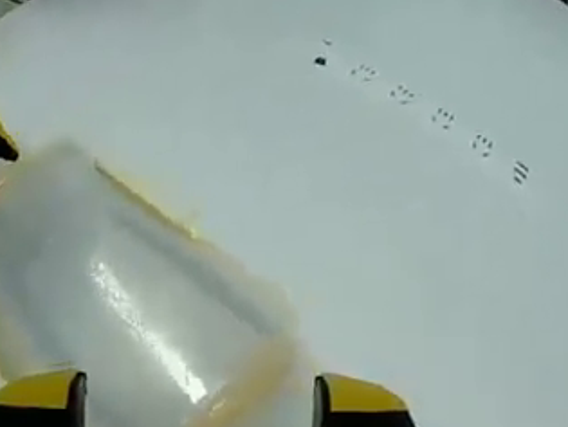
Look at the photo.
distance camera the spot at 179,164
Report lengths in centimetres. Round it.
27 cm
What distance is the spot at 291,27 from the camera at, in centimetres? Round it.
37 cm
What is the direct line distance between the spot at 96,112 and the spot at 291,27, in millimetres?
220 mm
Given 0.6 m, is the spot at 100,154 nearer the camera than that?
yes
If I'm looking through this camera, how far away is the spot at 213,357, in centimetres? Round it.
20 cm
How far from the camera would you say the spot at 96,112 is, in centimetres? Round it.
30 cm
